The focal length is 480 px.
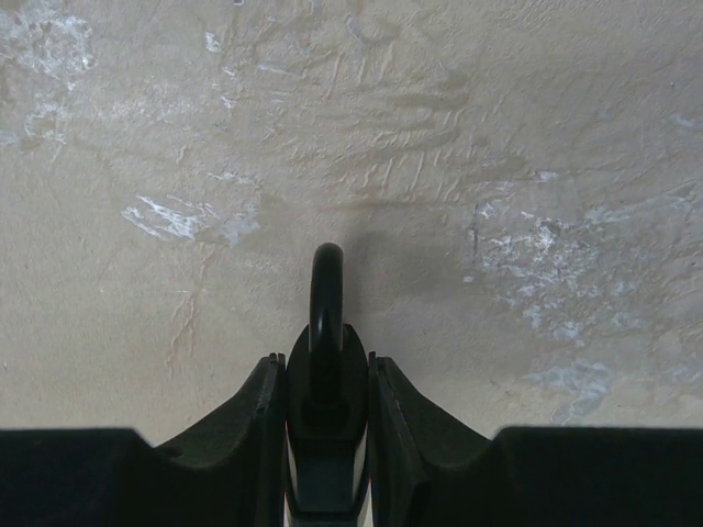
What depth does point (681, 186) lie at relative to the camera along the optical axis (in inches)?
5.72

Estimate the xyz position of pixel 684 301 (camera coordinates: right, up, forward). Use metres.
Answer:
(0.113, -0.013, 0.163)

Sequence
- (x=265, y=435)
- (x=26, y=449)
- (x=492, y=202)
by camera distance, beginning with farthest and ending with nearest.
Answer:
(x=492, y=202), (x=265, y=435), (x=26, y=449)

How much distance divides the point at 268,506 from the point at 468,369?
11.4 centimetres

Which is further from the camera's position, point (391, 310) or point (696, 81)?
point (391, 310)

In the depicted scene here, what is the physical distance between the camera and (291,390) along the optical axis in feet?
0.404

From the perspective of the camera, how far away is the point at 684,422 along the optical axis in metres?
0.188

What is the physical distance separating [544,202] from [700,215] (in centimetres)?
4.8

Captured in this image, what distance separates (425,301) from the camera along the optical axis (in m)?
0.167

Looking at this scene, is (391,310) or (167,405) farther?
(167,405)

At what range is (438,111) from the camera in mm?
138

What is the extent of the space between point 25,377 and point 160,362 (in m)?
0.061

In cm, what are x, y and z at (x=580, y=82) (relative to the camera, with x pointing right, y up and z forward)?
(6.3, 5.0, 13.3)

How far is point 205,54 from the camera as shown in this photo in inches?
5.23

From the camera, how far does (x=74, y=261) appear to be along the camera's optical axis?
0.543ft

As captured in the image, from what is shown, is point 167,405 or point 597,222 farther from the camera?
point 167,405

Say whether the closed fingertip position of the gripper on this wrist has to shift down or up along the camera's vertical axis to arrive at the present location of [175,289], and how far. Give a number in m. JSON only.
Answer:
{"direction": "up", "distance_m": 0.019}

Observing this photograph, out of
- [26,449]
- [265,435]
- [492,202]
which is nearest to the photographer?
[26,449]

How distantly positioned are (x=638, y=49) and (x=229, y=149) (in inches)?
4.61

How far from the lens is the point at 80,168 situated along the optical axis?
150 millimetres

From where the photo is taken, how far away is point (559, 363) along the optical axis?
0.177 m

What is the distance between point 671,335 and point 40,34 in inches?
8.80

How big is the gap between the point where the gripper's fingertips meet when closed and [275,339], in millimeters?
37

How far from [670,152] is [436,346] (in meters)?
0.095

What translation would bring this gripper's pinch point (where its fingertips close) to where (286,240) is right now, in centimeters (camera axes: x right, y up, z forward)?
(-1.5, 3.6, 1.1)

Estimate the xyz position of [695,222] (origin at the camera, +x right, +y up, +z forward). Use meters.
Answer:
(0.107, 0.013, 0.150)

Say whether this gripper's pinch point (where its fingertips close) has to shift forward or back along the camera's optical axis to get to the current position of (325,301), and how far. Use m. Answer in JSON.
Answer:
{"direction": "back", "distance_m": 0.030}
